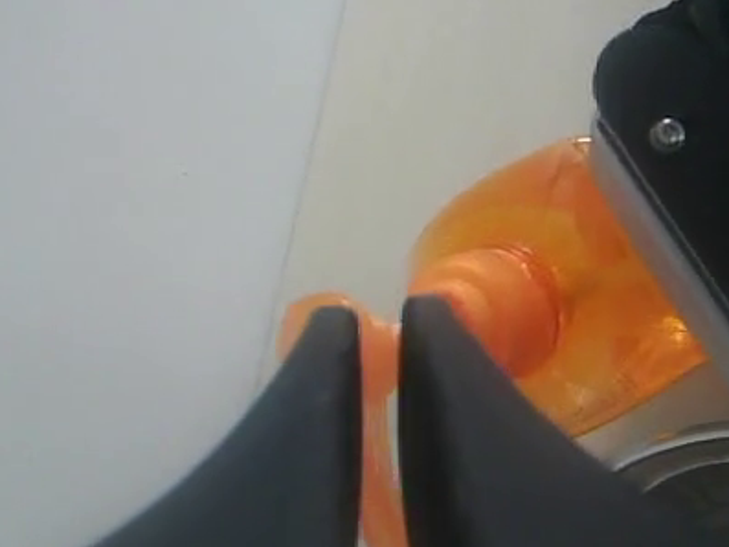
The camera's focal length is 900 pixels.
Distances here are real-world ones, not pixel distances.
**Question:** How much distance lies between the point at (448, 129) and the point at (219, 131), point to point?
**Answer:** about 14.5 cm

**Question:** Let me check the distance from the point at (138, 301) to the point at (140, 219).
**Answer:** about 4.7 cm

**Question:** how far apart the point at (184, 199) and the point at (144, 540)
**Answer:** about 49.2 cm

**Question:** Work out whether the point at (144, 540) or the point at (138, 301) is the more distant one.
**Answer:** the point at (138, 301)

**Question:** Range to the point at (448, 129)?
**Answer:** about 54.7 cm

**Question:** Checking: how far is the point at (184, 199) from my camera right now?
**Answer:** about 54.7 cm

